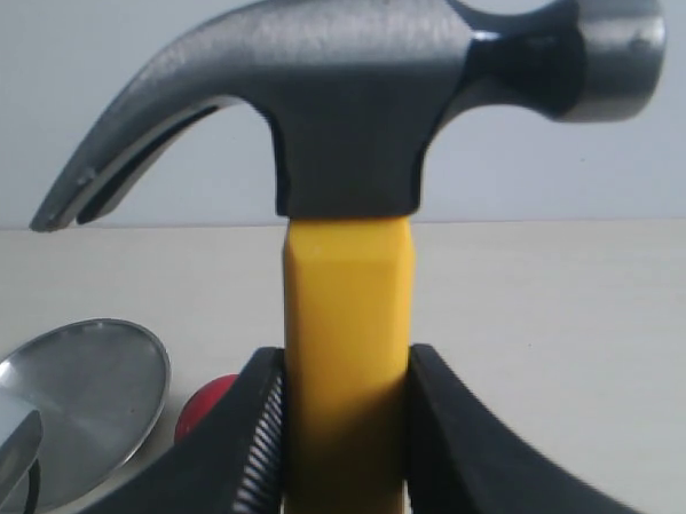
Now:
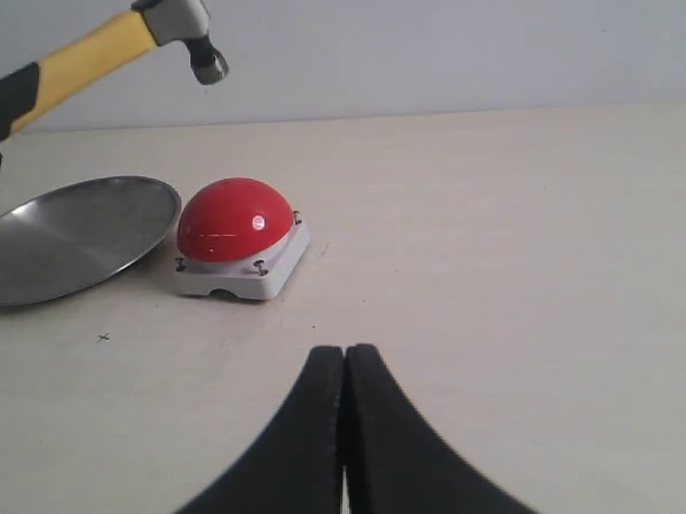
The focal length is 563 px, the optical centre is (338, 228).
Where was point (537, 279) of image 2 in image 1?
hidden
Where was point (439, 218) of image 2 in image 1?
hidden
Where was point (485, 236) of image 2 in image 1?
hidden
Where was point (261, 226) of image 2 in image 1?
hidden
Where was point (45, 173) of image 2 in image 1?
[18, 302]
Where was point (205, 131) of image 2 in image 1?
[179, 237]
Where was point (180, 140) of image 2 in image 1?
[155, 252]
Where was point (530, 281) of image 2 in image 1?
hidden
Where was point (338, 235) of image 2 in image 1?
hidden
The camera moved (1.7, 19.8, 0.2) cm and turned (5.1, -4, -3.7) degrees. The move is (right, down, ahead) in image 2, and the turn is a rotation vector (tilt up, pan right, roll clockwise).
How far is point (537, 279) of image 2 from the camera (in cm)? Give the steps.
Match in image 1: hidden, so can't triangulate
Estimated depth ≈ 40.1 cm
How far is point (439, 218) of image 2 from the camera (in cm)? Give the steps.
Match in image 1: hidden, so can't triangulate
Estimated depth ≈ 48.9 cm
